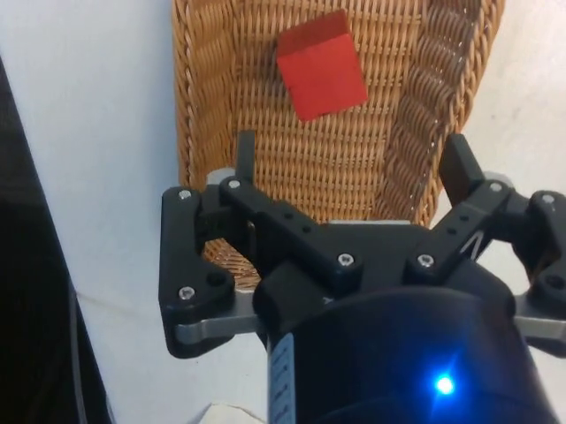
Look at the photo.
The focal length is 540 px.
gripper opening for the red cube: 5.0 cm.
